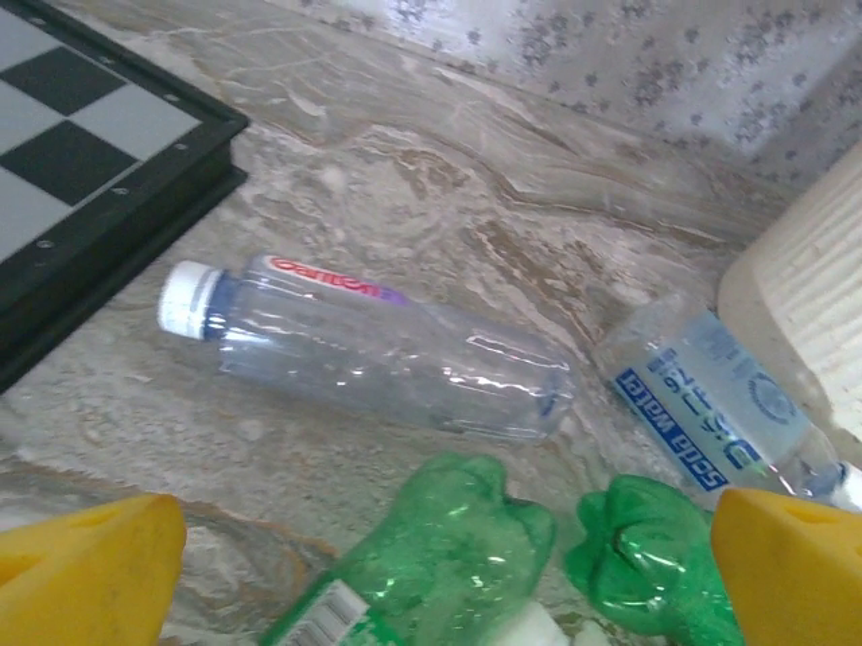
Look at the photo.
Must the jaws be moved left so they line up with the black-and-white checkered board at (x=78, y=127)? (Y/N)

Y

Give the vertical distance between the gripper's pointing direction and the green bottle at (x=445, y=575) in the hand-mounted camera view. Answer in cm.

7.7cm down

How far should the end effector advance along its axis to be level with the black-and-white checkered board at (x=78, y=127)? Answer in cm.

18.7cm

If the gripper moves 2.8cm in the direction it points, is it still short of the green bottle at (x=445, y=575), or not? (Y/N)

Y

